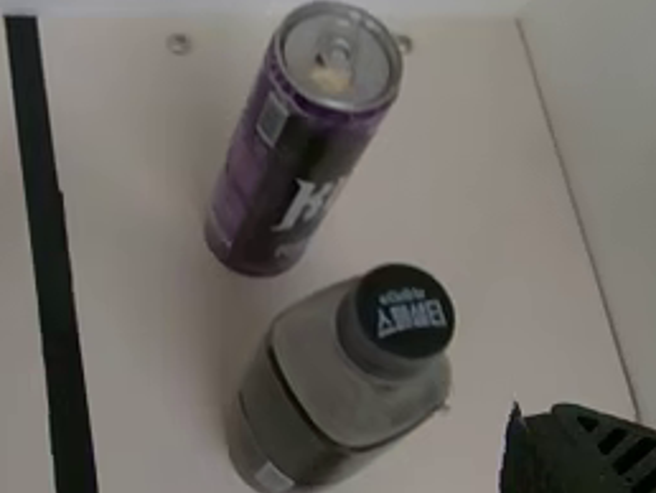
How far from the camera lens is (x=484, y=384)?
54.7cm

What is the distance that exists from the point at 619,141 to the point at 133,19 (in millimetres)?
285

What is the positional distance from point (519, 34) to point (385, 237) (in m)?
0.19

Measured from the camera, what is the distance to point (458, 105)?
633 millimetres

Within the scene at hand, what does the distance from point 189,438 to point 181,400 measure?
2.0 cm

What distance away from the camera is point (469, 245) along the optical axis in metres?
0.59

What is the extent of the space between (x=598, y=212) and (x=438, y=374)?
25.0 centimetres

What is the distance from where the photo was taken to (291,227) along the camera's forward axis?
48.9 cm

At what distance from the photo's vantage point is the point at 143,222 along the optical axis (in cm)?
53.2

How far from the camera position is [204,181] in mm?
555

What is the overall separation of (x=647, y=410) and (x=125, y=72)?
34.6cm

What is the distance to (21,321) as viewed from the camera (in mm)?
487

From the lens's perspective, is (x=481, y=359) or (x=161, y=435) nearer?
(x=161, y=435)

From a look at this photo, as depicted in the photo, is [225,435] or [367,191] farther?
[367,191]

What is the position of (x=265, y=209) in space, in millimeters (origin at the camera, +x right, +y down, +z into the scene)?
(-30, -17, 475)

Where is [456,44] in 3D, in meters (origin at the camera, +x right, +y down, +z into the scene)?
(0.079, -0.125, 0.655)

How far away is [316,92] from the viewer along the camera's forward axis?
41.4cm

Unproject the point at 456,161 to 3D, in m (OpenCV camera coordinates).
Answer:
(0.075, -0.049, 0.612)

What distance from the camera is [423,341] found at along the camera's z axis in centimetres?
35.6

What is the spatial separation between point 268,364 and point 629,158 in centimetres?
27.7
